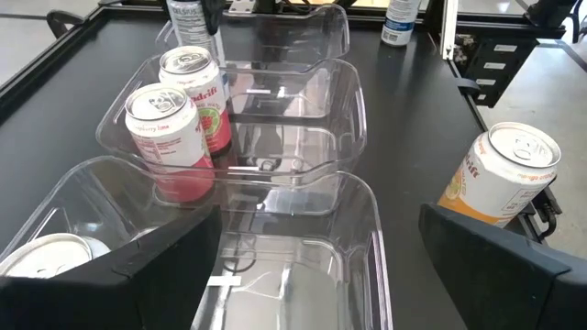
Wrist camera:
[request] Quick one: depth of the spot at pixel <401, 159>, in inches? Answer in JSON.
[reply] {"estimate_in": 15.5}
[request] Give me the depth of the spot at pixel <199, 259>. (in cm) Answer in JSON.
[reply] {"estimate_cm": 9.0}
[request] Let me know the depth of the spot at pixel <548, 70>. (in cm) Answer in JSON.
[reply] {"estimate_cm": 211.9}
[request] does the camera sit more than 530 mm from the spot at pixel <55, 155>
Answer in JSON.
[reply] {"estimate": false}
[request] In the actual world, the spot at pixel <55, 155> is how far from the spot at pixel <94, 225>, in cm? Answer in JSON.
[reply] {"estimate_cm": 19.8}
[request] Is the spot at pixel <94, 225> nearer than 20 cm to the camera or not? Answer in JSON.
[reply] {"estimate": false}
